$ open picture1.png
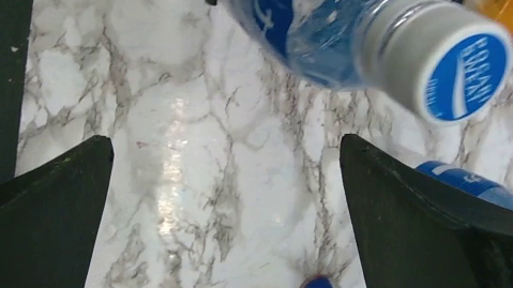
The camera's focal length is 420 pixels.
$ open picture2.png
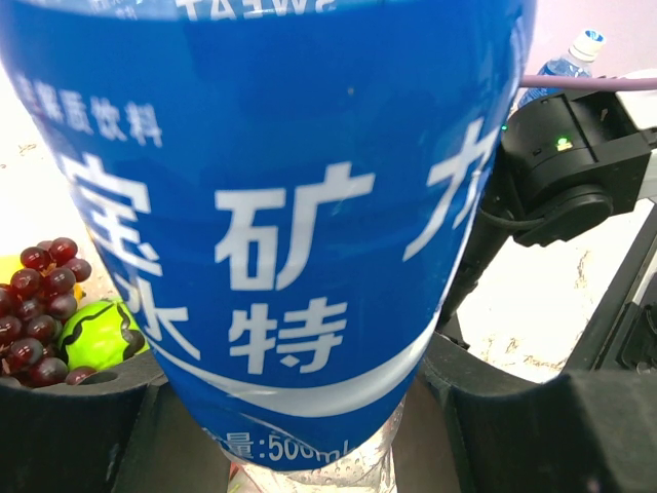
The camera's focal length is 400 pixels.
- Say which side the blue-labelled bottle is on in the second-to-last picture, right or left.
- Right
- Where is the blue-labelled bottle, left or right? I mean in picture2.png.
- Right
